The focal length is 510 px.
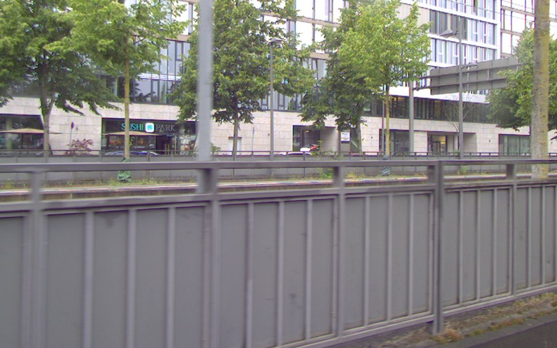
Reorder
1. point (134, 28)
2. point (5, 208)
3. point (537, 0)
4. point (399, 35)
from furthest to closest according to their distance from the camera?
point (399, 35) > point (134, 28) > point (5, 208) > point (537, 0)

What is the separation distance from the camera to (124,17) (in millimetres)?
13195

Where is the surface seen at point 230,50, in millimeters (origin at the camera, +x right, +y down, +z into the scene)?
(-2621, -6409, 27118)

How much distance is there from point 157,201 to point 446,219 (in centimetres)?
932

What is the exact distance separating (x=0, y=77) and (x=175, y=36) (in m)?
12.0

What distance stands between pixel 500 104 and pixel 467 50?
50.7 feet

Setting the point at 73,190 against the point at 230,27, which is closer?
the point at 73,190

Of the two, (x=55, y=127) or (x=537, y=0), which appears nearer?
(x=537, y=0)

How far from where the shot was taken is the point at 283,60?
25.7m

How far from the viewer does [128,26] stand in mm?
13894

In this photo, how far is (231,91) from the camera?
88.4 ft

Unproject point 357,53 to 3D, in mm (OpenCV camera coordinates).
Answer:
(2979, -4417, 19264)

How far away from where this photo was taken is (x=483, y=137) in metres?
64.4

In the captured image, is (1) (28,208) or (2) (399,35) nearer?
(1) (28,208)

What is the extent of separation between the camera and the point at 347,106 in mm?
34492

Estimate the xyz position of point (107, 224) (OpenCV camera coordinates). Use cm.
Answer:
(-279, 79, 826)

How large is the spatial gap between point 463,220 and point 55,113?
3708cm

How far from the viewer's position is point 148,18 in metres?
14.3

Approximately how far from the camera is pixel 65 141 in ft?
119

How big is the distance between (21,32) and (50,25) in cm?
129

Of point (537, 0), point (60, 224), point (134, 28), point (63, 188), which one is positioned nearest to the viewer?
point (537, 0)

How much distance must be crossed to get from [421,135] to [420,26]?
41.5m

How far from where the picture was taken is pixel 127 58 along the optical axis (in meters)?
14.1
